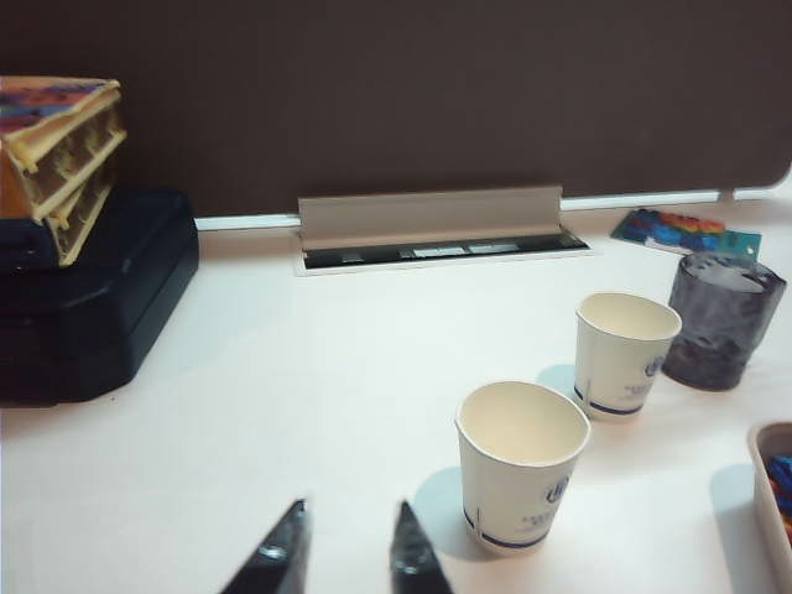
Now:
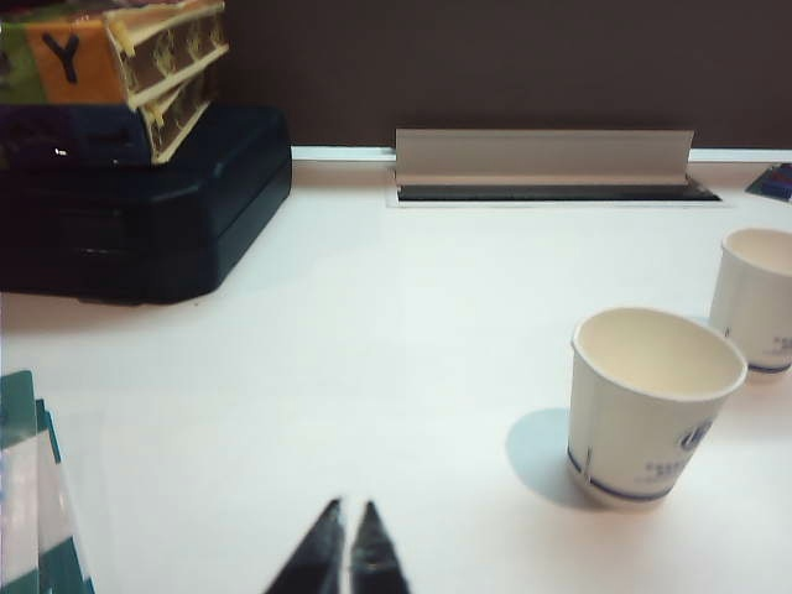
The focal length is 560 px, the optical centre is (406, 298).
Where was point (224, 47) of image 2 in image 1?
[122, 134]
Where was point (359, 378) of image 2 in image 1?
[278, 458]
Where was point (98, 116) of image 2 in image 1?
[2, 228]
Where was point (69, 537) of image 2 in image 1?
out of view
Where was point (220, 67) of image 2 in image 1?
[120, 152]
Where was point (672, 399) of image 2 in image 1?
[533, 467]
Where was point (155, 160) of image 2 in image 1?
[62, 262]
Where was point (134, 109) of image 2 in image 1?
[39, 221]
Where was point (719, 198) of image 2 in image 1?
[587, 246]
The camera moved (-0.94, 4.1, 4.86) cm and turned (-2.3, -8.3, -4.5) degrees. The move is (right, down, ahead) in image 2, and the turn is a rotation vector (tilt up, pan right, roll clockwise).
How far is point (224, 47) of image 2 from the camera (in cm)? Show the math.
Match in image 1: (122, 134)
Lens distortion: small
Without the rotation = (122, 134) rotated by (2.3, 8.3, 4.5) degrees = (228, 102)
Parallax in y = 102 - 47 = 55 px
Pixels from centre = 102 - 298 = -196 px
Depth = (focal length * move down - pixels from centre * move ahead) / parallax = (560 * 4.1 - (-196) * 4.86) / 55 = (2296 - (-952.56)) / 55 = 3248.56 / 55 = 59.1 cm
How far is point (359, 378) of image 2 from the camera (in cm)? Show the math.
Match in image 1: (278, 458)
Lens distortion: small
Without the rotation = (278, 458) rotated by (2.3, 8.3, 4.5) degrees = (351, 423)
Parallax in y = 423 - 378 = 45 px
Pixels from centre = 423 - 298 = 125 px
Depth = (focal length * move down - pixels from centre * move ahead) / parallax = (560 * 4.1 - 125 * 4.86) / 45 = (2296 - 607.5) / 45 = 1688.5 / 45 = 37.5 cm
